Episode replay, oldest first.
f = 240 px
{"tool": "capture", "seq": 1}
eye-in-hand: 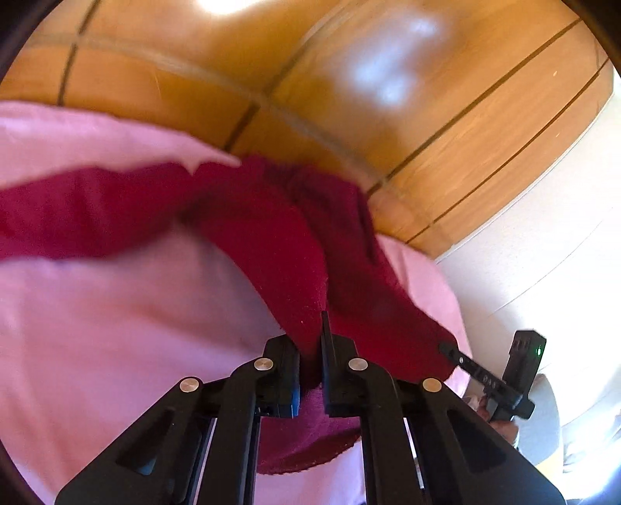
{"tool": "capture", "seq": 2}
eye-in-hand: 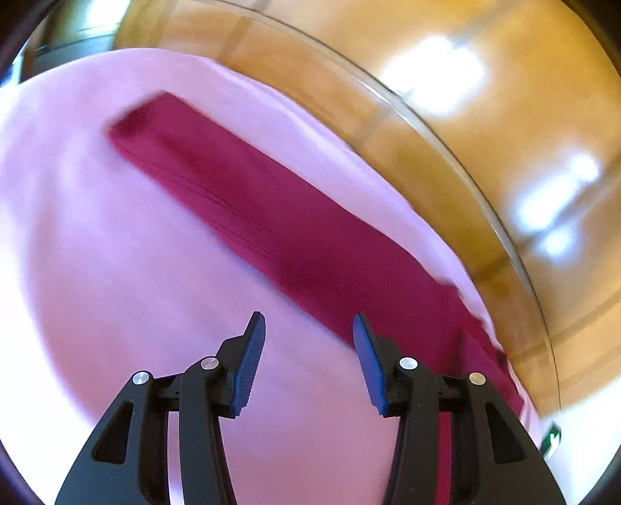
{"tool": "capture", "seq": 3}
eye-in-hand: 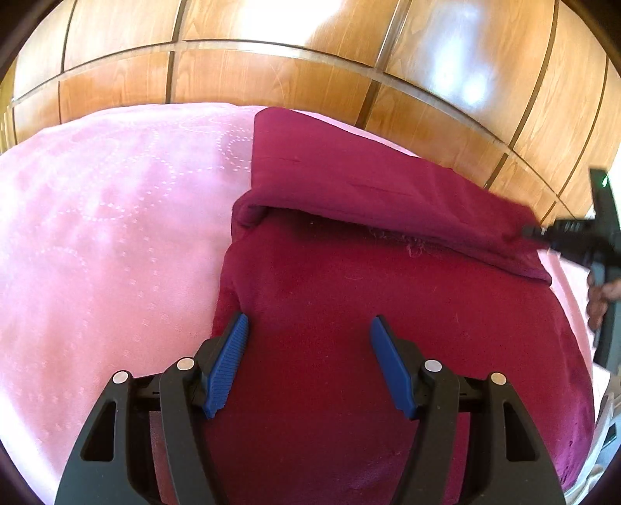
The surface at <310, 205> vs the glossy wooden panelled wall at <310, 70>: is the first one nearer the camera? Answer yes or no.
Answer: Yes
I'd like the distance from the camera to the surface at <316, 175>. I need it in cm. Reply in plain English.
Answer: Approximately 15.3 cm.
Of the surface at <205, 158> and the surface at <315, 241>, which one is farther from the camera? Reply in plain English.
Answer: It's the surface at <205, 158>.
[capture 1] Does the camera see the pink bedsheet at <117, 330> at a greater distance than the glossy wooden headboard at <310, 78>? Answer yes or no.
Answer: No
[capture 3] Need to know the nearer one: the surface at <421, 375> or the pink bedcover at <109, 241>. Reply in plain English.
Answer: The surface at <421, 375>, by the look of it.
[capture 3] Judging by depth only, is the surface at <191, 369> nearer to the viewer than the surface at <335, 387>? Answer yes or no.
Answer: Yes
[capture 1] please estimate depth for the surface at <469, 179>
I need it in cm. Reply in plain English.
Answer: Somewhere near 66.5 cm.
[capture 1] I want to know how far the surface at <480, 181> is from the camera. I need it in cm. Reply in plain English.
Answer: Looks like 67.8 cm.
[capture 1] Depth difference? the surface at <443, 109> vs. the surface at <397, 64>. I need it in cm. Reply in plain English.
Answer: by 10.3 cm
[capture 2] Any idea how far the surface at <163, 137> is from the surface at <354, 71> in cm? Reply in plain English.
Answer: I get 36.2 cm.
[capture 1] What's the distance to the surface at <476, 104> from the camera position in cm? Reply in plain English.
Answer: That's 41.4 cm.
